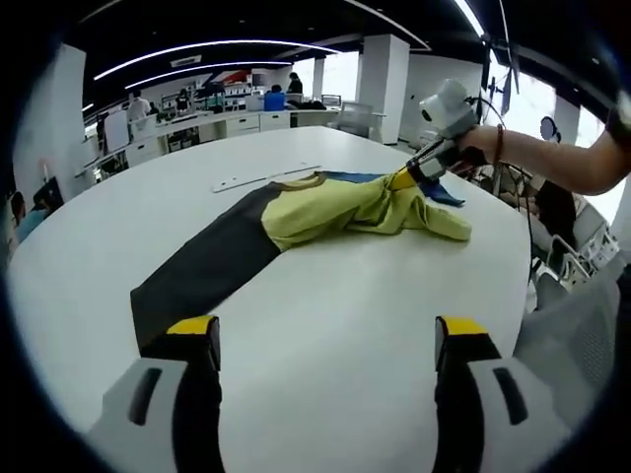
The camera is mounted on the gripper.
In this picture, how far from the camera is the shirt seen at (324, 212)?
29.3 cm

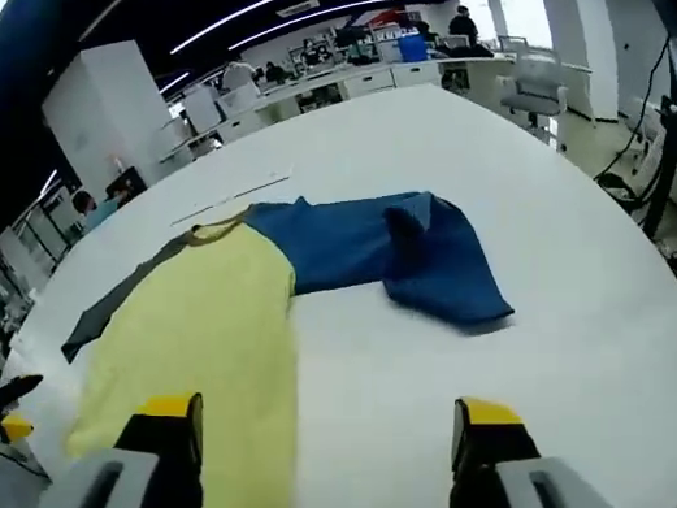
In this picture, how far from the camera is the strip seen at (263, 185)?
48.8 cm

